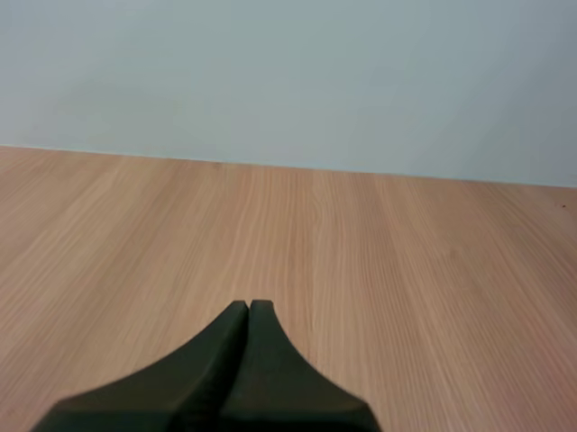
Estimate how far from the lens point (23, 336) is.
The depth is 0.244 metres.
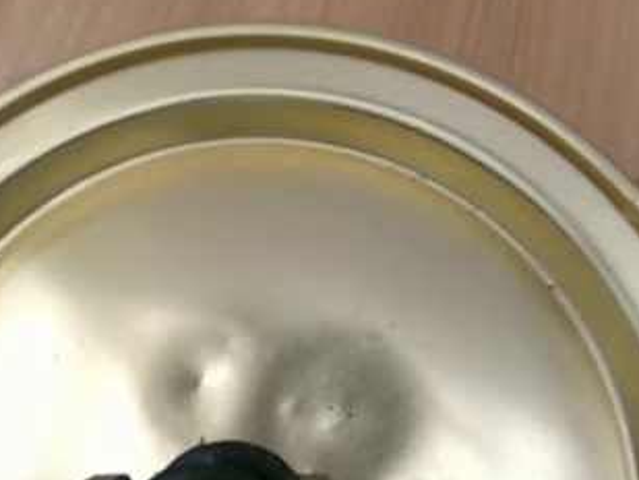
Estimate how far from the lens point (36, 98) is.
The depth is 0.153 metres.
